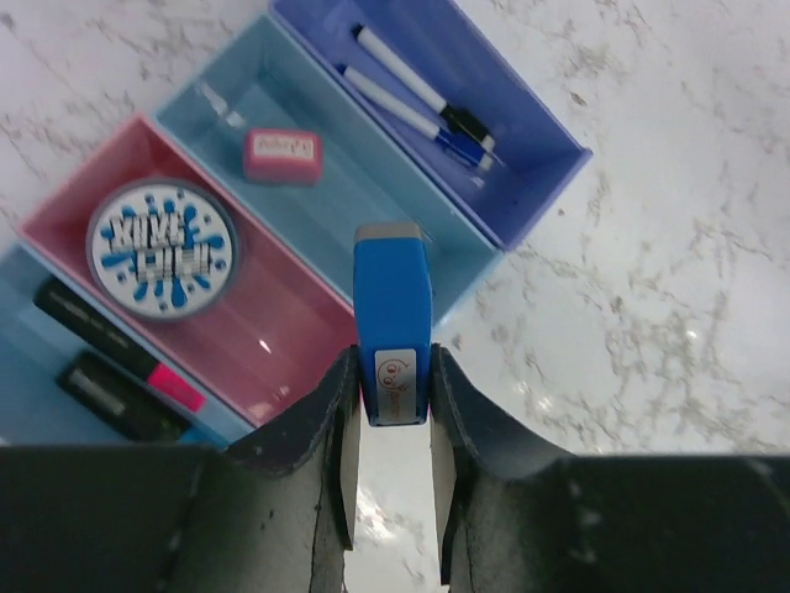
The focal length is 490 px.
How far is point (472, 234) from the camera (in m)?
0.256
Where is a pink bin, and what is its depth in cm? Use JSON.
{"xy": [262, 346], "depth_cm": 29.8}
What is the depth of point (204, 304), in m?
0.224
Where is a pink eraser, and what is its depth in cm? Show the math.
Position in the image: (278, 155)
Endpoints: (245, 154), (321, 158)
Size in pixels = √((321 − 245)² + (158 − 154)²) = 76 px
Actual size ≈ 3.8 cm
Depth = focal length × actual size / size in pixels = 490 × 3.8 / 76 = 24.5 cm
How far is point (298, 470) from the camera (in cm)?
6.1
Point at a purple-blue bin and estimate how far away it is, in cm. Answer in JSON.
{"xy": [435, 37], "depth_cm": 29.2}
